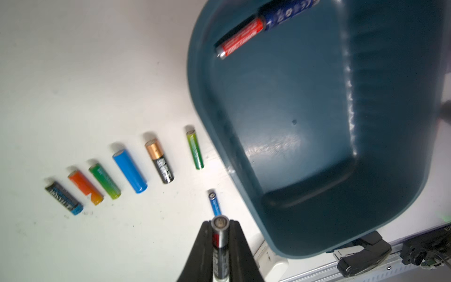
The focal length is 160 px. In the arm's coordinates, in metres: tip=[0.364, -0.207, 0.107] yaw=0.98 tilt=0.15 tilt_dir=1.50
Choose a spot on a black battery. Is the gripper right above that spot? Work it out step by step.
Black battery: at (220, 240)
Spot straight below the gripper: (224, 228)
Gap right in the picture ≈ -0.003 m
Gap up in the picture ≈ 0.006 m (as if seen from straight overhead; perspective puts the point's pixel below the landing spot)
Picture right, in the arm's axes = (cos(yaw), sin(yaw)) = (cos(0.98), sin(0.98)) = (0.557, 0.830)
Picture up, in the arm's axes = (-sin(yaw), cos(yaw)) = (-0.830, 0.557)
Move = gap right * picture right + gap up * picture up = -0.003 * (0.557, 0.830) + 0.006 * (-0.830, 0.557) = (-0.007, 0.001) m
Goal = tip + move = (0.364, -0.207) + (-0.007, 0.001) = (0.357, -0.206) m
Length of the move = sqrt((-0.007)^2 + 0.001^2) = 0.007 m
Lined up (within 0.02 m)? 0.007 < 0.02, so yes
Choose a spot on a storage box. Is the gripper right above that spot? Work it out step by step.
Storage box: at (349, 80)
Spot straight below the gripper: (224, 228)
Gap right in the picture ≈ 0.149 m
Gap up in the picture ≈ 0.071 m
Picture right, in the arm's axes = (cos(yaw), sin(yaw)) = (cos(0.98), sin(0.98)) = (0.557, 0.830)
Picture up, in the arm's axes = (-sin(yaw), cos(yaw)) = (-0.830, 0.557)
Move = gap right * picture right + gap up * picture up = 0.149 * (0.557, 0.830) + 0.071 * (-0.830, 0.557) = (0.024, 0.163) m
Goal = tip + move = (0.364, -0.207) + (0.024, 0.163) = (0.388, -0.044) m
Length of the move = sqrt(0.024^2 + 0.163^2) = 0.165 m
Lined up (within 0.02 m)? 0.165 >= 0.02, so no
